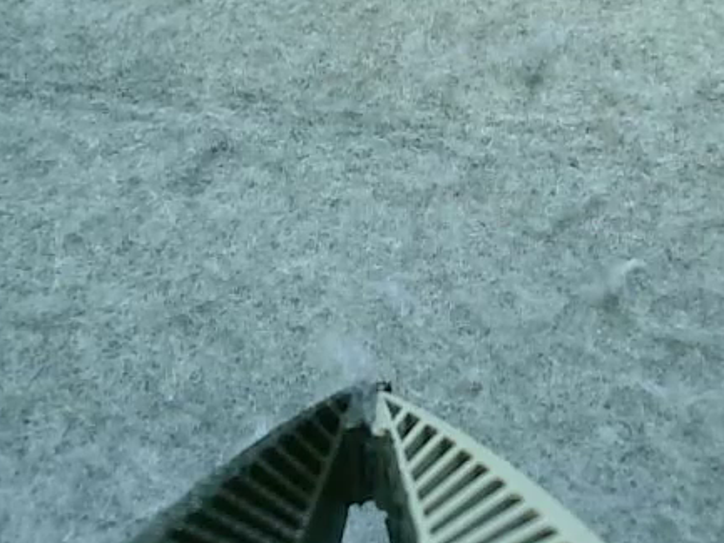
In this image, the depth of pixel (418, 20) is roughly 213 millimeters.
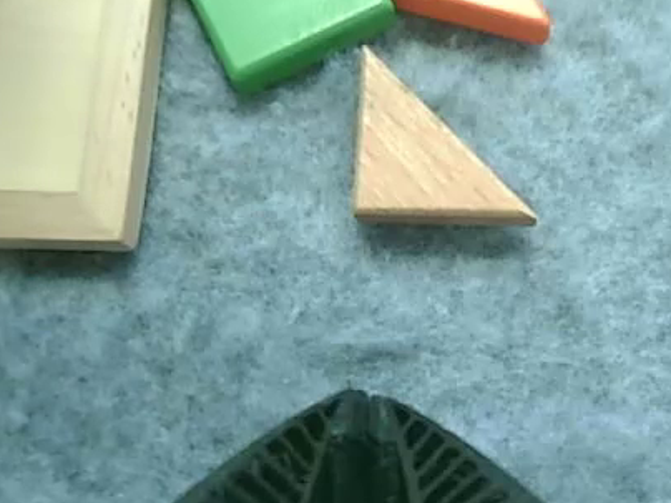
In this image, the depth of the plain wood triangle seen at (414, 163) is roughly 144 millimeters.
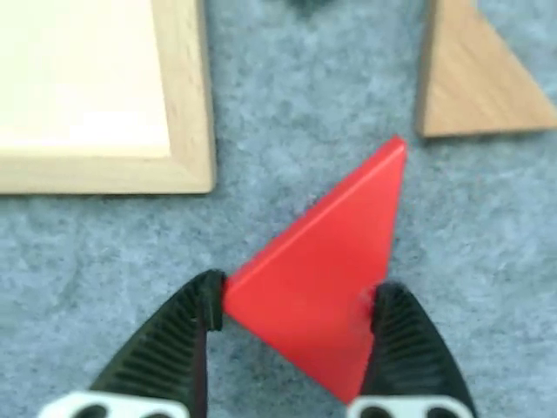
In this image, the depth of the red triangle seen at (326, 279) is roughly 109 millimeters.
